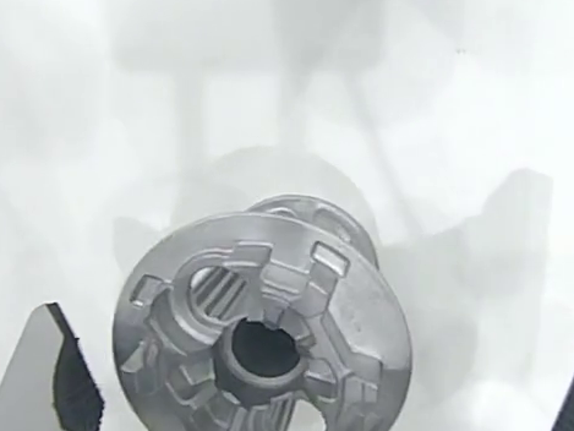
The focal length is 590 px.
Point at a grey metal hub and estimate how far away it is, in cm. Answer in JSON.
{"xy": [261, 342], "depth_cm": 12.0}
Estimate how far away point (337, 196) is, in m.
0.158
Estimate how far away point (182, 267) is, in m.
0.111
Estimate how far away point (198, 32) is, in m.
0.147
